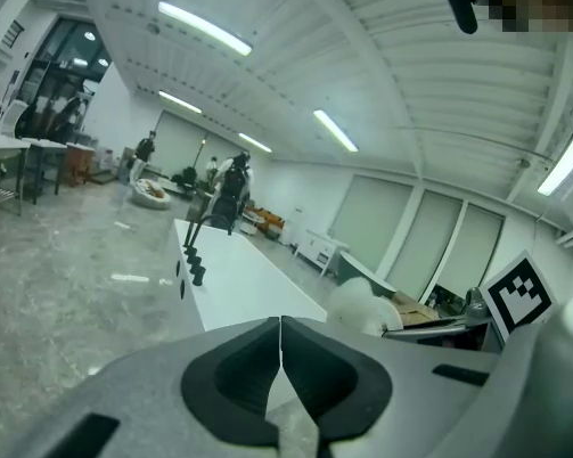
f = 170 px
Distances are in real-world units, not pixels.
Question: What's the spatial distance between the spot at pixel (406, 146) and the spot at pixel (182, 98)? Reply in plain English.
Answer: The spot at pixel (406, 146) and the spot at pixel (182, 98) sit about 18 ft from each other.

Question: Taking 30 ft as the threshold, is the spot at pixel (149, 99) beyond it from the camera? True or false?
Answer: false

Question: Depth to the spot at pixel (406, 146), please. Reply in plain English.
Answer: Judging by eye, the spot at pixel (406, 146) is 8 ft from the camera.

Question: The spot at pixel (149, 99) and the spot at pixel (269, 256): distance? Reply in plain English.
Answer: The Euclidean distance from the spot at pixel (149, 99) to the spot at pixel (269, 256) measures 20 ft.

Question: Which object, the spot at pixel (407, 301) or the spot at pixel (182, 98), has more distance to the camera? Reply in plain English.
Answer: Comparing the spot at pixel (407, 301) with the spot at pixel (182, 98), the object at greater depth is the spot at pixel (182, 98).

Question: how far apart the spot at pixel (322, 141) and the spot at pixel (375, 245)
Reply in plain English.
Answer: The spot at pixel (375, 245) lies at a distance from the spot at pixel (322, 141) of about 9 ft.

